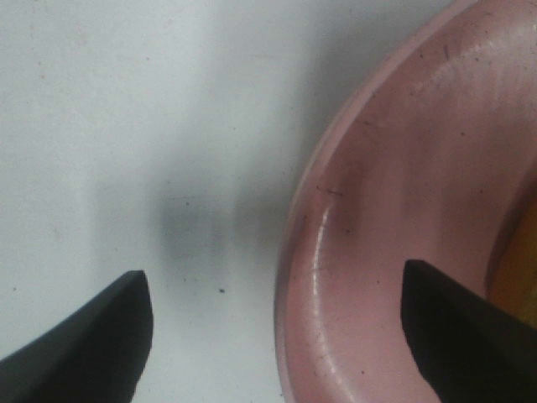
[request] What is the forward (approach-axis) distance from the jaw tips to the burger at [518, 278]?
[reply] About 1.9 cm
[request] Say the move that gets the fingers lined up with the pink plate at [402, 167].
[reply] Right: 4.7 cm, up: 2.6 cm
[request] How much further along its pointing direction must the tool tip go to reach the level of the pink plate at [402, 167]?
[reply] About 3.7 cm
